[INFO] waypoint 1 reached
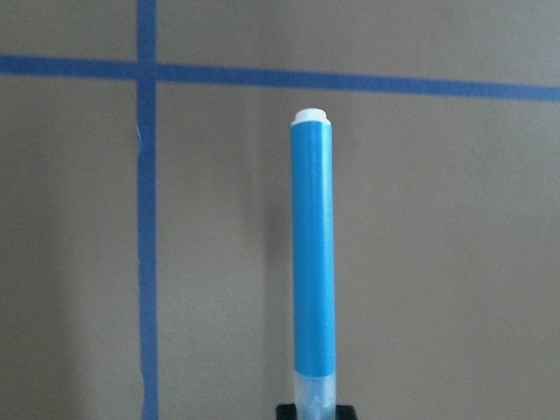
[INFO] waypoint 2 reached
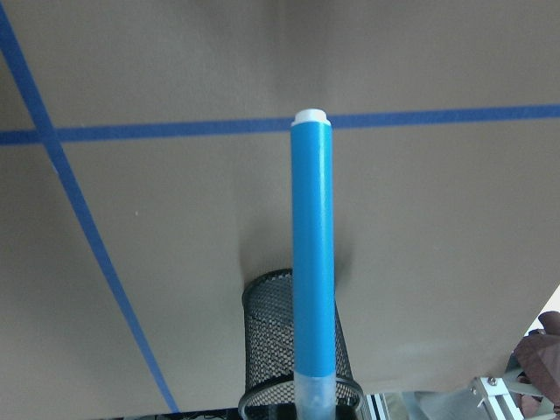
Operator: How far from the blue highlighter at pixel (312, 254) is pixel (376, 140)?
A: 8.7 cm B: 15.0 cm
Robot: B
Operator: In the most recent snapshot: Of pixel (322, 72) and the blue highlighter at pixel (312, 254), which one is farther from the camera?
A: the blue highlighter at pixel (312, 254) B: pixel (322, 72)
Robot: B
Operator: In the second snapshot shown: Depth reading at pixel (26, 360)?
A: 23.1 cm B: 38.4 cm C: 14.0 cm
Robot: B
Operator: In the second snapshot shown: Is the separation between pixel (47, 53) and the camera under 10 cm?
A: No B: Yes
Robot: A
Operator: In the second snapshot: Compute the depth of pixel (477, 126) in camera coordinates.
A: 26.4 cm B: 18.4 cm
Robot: A
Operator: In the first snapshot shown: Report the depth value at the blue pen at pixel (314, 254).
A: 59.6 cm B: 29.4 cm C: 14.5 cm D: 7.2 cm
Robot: C
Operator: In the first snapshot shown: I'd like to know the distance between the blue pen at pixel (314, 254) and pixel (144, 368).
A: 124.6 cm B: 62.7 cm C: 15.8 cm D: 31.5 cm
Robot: C
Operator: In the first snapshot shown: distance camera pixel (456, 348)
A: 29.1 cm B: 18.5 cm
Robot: A
